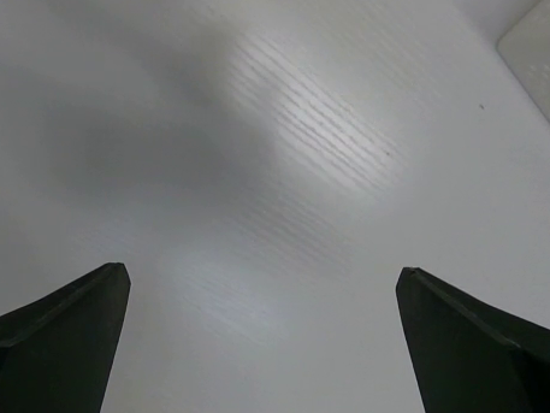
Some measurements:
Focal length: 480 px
the depth at the point at (288,357)? Measure in cm. 32.0 cm.
depth check: the point at (116,382) vs the point at (177,36), which is farther The point at (116,382).
Depth to the point at (433,167), please. Measure in cm. 29.4 cm.
The point at (285,12) — depth? Measure in cm. 25.6 cm.
Is the point at (219,147) less than 50 cm out from the lens? (Y/N) Y.
